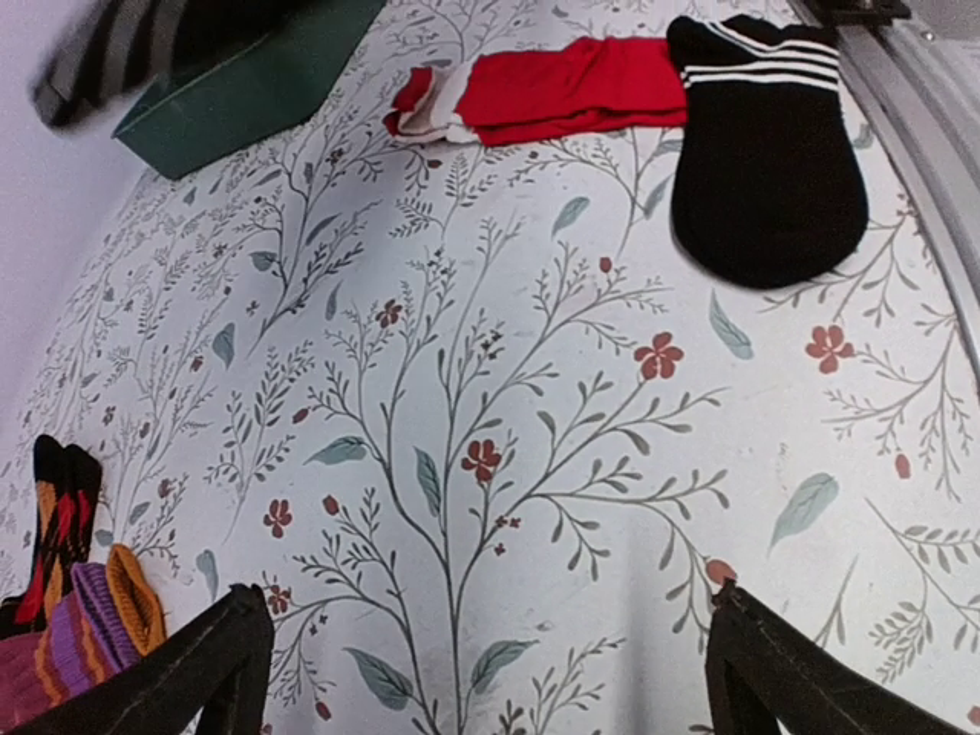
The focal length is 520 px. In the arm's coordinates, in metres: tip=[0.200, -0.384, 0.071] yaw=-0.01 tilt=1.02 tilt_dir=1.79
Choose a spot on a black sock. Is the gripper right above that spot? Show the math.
Black sock: at (764, 147)
Going straight down, the gripper lands at: (560, 627)
Offset right in the image: about 0.109 m
Offset up in the image: about 0.173 m
Image right, in the arm's axes = (cos(yaw), sin(yaw)) = (cos(-0.01), sin(-0.01)) = (1.000, -0.010)
Image up, in the arm's axes = (-sin(yaw), cos(yaw)) = (0.010, 1.000)
Move = offset right * image right + offset up * image up = 0.109 * (1.000, -0.010) + 0.173 * (0.010, 1.000) = (0.111, 0.172) m
New position = tip + move = (0.200, -0.384) + (0.111, 0.172) = (0.311, -0.212) m
Length of the move = sqrt(0.111^2 + 0.172^2) = 0.205 m
Lined up (within 0.02 m)? 0.205 >= 0.02, so no
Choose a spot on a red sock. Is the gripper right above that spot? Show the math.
Red sock: at (573, 84)
Going straight down, the gripper lands at: (560, 627)
Offset right in the image: about 0.031 m
Offset up in the image: about 0.256 m
Image right, in the arm's axes = (cos(yaw), sin(yaw)) = (cos(-0.01), sin(-0.01)) = (1.000, -0.010)
Image up, in the arm's axes = (-sin(yaw), cos(yaw)) = (0.010, 1.000)
Move = offset right * image right + offset up * image up = 0.031 * (1.000, -0.010) + 0.256 * (0.010, 1.000) = (0.034, 0.256) m
New position = tip + move = (0.200, -0.384) + (0.034, 0.256) = (0.234, -0.128) m
Length of the move = sqrt(0.034^2 + 0.256^2) = 0.258 m
Lined up (within 0.02 m)? 0.258 >= 0.02, so no
